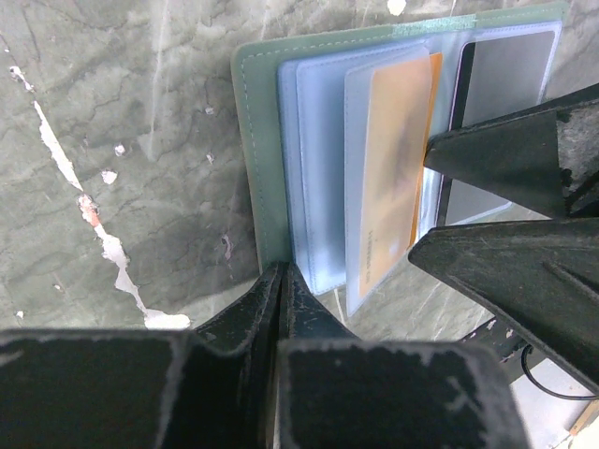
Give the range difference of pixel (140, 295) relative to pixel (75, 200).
That's about 0.024 metres.
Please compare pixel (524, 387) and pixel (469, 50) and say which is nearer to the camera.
Pixel (469, 50) is nearer.
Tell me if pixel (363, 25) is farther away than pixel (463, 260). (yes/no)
Yes
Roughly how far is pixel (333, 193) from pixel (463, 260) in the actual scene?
roughly 0.054 metres
